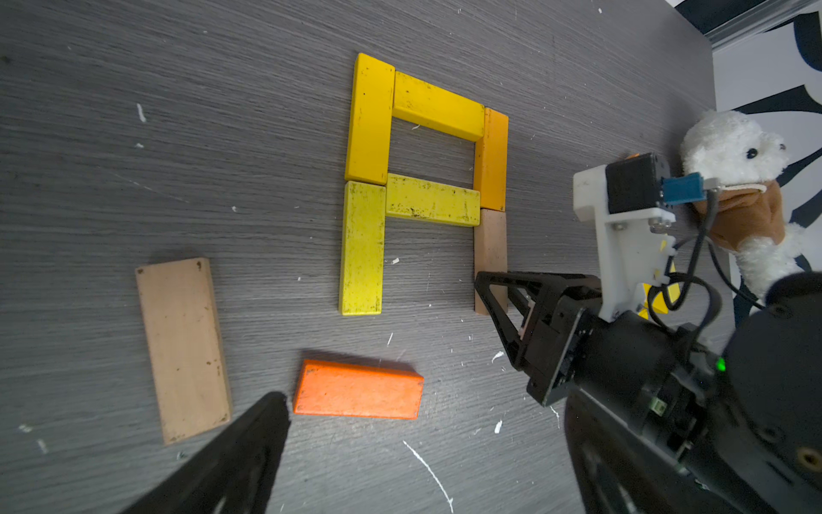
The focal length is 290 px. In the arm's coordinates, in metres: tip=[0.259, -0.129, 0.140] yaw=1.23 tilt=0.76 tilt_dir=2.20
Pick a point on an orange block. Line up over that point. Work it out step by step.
Orange block: pixel (341, 389)
Going straight down, the gripper lands at: (334, 345)
Gap right in the picture ≈ 0.001 m
Gap up in the picture ≈ -0.025 m
Picture right, in the arm's axes = (cos(yaw), sin(yaw)) = (cos(1.23), sin(1.23)) = (0.334, 0.942)
Picture up, in the arm's axes = (-sin(yaw), cos(yaw)) = (-0.942, 0.334)
Move = gap right * picture right + gap up * picture up = 0.001 * (0.334, 0.942) + (-0.025) * (-0.942, 0.334) = (0.024, -0.007) m
Target = tip + move = (0.259, -0.129) + (0.024, -0.007) = (0.283, -0.136) m
Length of the move = sqrt(0.024^2 + (-0.007)^2) = 0.025 m
Lined up before moving (within 0.02 m)? 0.025 >= 0.02, so no
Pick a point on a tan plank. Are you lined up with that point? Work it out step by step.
Tan plank: pixel (175, 286)
Going straight down, the gripper lands at: (334, 345)
Gap right in the picture ≈ -0.090 m
Gap up in the picture ≈ 0.039 m
Picture right, in the arm's axes = (cos(yaw), sin(yaw)) = (cos(1.23), sin(1.23)) = (0.334, 0.942)
Picture up, in the arm's axes = (-sin(yaw), cos(yaw)) = (-0.942, 0.334)
Move = gap right * picture right + gap up * picture up = -0.090 * (0.334, 0.942) + 0.039 * (-0.942, 0.334) = (-0.067, -0.072) m
Target = tip + move = (0.259, -0.129) + (-0.067, -0.072) = (0.192, -0.201) m
Length of the move = sqrt((-0.067)^2 + (-0.072)^2) = 0.098 m
Lined up (within 0.02 m)? 0.098 >= 0.02, so no
